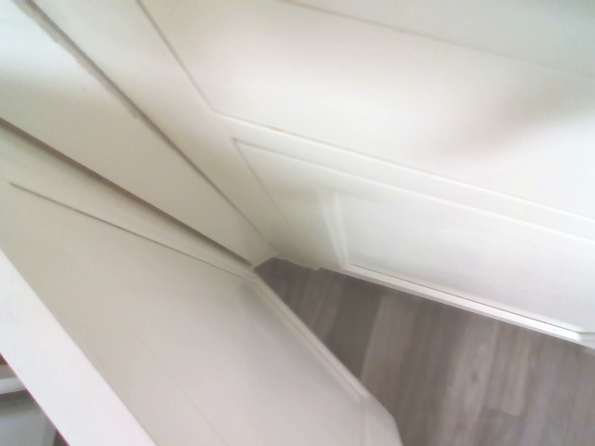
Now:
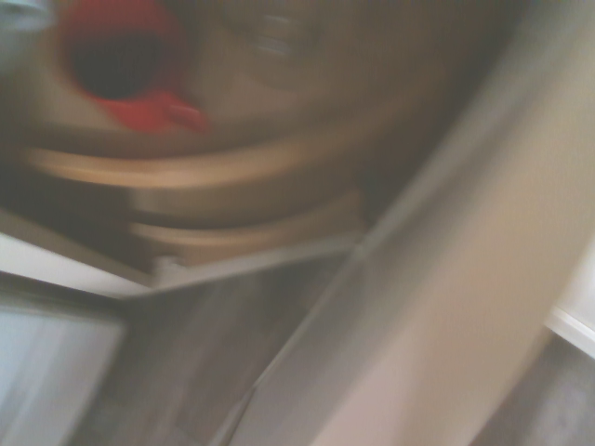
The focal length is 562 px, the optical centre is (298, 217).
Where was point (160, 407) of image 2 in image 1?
out of view
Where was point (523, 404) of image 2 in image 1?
[441, 367]
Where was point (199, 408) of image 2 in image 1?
out of view
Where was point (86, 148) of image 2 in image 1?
out of view
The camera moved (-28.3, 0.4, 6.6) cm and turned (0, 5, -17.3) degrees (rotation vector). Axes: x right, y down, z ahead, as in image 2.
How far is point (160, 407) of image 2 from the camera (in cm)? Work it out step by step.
Match in image 1: out of view, so can't triangulate
Depth: about 92.7 cm
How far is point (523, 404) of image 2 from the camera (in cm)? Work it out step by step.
Match in image 1: (441, 367)
Lens distortion: small
Without the rotation = (441, 367) rotated by (0, -5, 17.3) degrees = (341, 393)
Shift in x = 341 - 523 = -182 px
Pixels from centre = 341 - 298 = 43 px
Depth = (focal length * move right - pixels from centre * move ahead) / shift = (562 * (-28.3) - 43 * 6.6) / (-182) = (-15904.6 - 283.8) / (-182) = -16188.4 / (-182) = 88.9 cm
